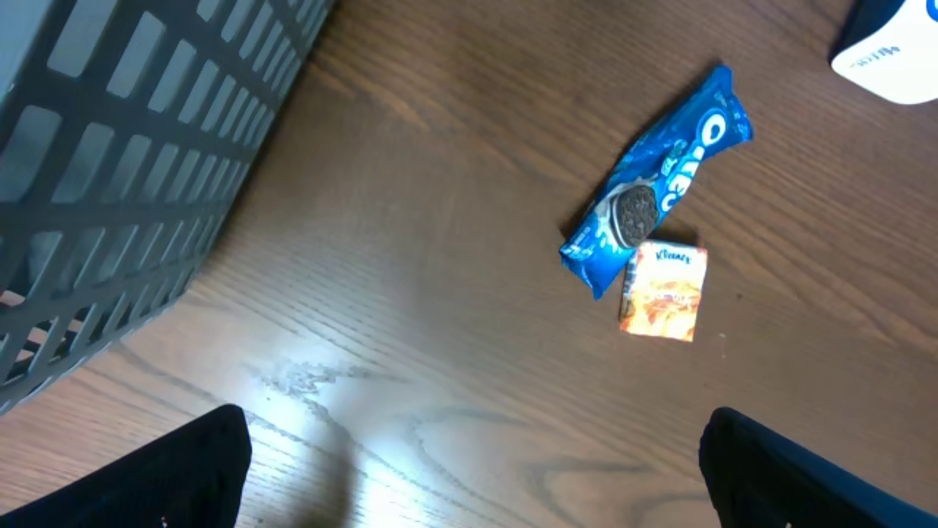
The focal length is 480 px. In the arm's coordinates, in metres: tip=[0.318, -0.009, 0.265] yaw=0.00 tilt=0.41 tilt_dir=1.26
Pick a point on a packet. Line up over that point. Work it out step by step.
Packet: at (705, 126)
Spot straight below the gripper: (422, 285)
Offset right in the image ≈ 0.199 m
Offset up in the image ≈ 0.118 m
Image right, in the arm's axes = (cos(yaw), sin(yaw)) = (cos(0.00), sin(0.00)) = (1.000, 0.000)
Image up, in the arm's axes = (-sin(yaw), cos(yaw)) = (0.000, 1.000)
Move = offset right × image right + offset up × image up = 0.199 × (1.000, 0.000) + 0.118 × (0.000, 1.000) = (0.199, 0.118) m
Target = tip + move = (0.318, -0.009) + (0.199, 0.118) = (0.517, 0.109) m
Length of the move = √(0.199² + 0.118²) = 0.231 m
Lined up before moving (within 0.02 m)? 0.231 ≥ 0.02, so no
